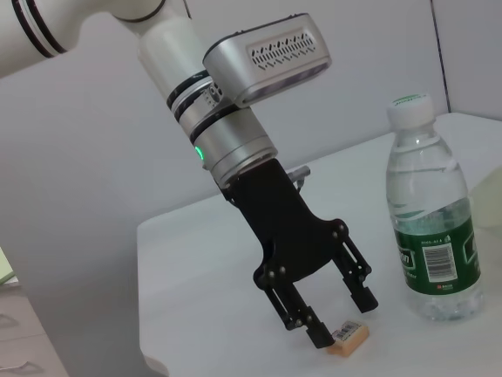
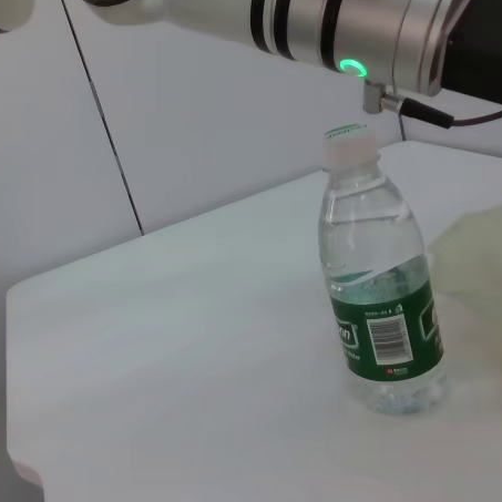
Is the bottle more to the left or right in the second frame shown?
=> Right
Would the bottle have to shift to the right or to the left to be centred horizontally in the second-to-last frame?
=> Left
